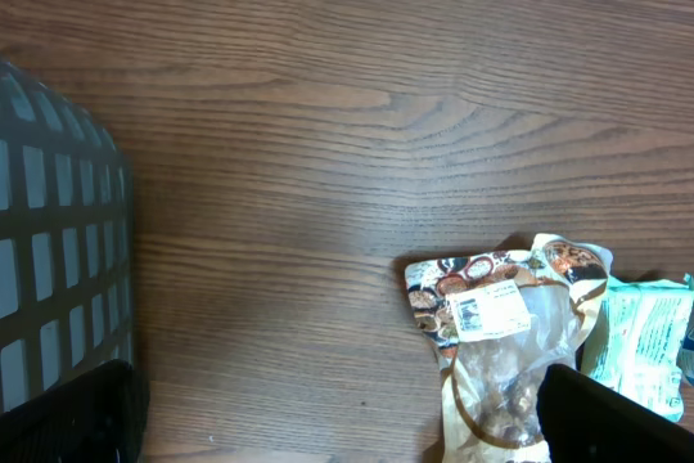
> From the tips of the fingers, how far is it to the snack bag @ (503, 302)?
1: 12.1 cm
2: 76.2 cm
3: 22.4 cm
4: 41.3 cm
3: 22.4 cm
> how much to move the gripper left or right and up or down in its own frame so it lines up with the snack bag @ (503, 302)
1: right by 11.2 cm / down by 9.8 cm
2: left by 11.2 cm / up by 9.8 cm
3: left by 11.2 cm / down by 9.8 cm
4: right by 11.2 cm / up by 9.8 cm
1: right by 11.2 cm / down by 9.8 cm
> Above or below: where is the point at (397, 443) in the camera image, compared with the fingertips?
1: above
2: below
2: below
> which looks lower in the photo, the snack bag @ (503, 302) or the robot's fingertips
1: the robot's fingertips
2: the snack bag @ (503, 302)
1: the robot's fingertips
